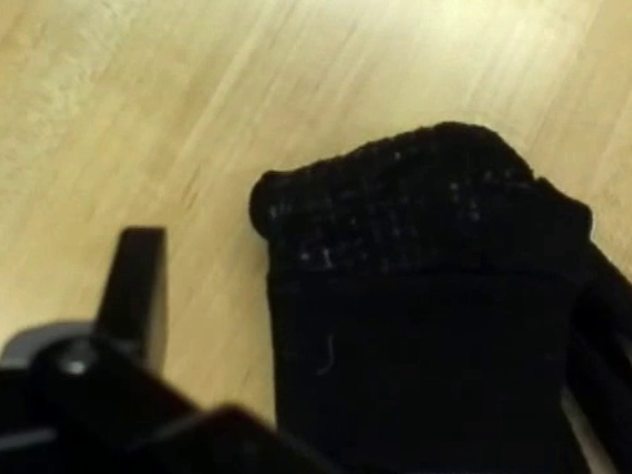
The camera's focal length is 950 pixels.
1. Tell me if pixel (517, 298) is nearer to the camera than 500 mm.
Yes
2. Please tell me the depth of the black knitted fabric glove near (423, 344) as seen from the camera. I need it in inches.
Estimated at 10 in.
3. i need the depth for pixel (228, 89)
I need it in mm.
Close to 301 mm.
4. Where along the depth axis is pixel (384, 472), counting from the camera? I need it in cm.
It's roughly 26 cm from the lens.
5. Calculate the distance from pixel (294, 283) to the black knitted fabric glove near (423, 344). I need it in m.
About 0.04 m apart.
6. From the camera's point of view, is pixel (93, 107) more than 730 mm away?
No
